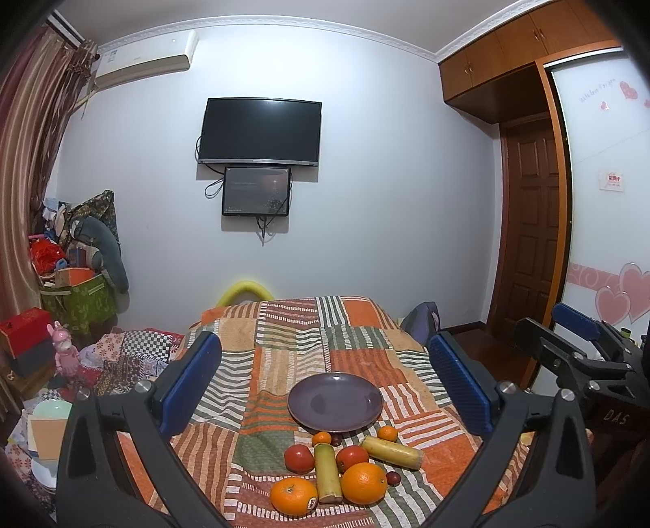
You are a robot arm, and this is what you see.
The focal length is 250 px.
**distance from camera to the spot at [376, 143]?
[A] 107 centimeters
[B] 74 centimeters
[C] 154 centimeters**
[C]

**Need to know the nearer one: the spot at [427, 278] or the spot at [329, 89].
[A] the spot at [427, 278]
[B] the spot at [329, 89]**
[B]

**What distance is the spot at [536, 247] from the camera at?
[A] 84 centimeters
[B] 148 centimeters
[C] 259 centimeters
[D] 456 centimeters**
[B]

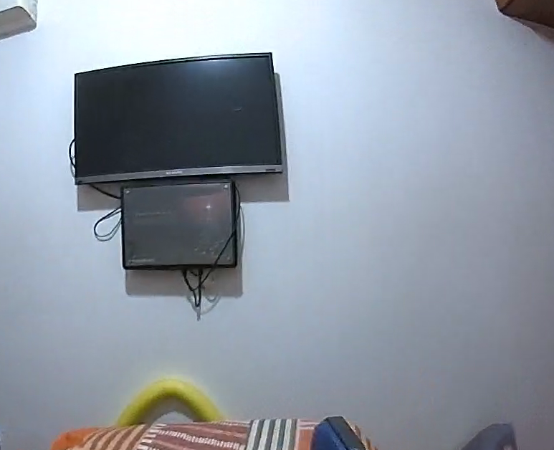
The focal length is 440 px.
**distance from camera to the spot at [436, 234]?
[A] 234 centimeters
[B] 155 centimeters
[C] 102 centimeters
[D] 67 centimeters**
[B]

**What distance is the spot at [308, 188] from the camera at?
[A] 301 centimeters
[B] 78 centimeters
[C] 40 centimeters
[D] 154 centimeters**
[D]

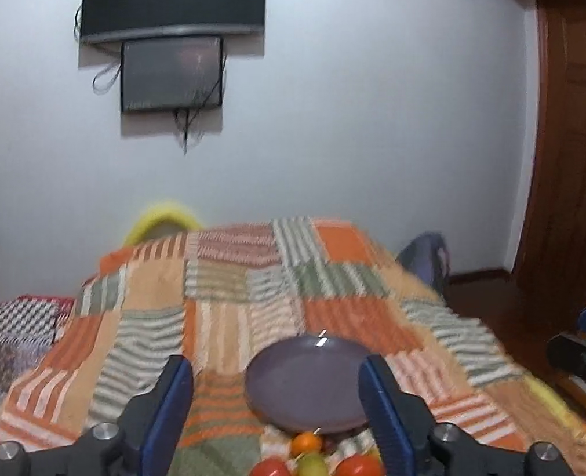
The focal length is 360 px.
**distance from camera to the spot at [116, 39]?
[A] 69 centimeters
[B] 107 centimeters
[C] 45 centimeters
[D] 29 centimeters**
[B]

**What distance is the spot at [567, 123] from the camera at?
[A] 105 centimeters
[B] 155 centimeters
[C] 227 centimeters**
[B]

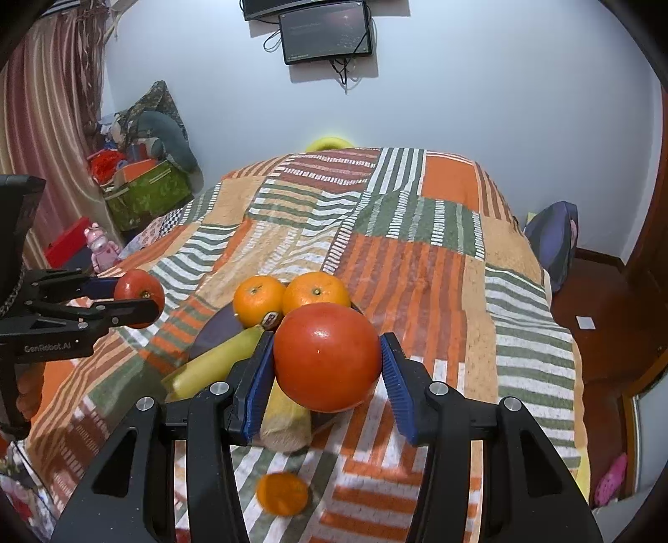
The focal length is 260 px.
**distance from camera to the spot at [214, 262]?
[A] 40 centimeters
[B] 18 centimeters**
[A]

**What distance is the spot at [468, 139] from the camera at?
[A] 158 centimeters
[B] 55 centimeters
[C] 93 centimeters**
[C]

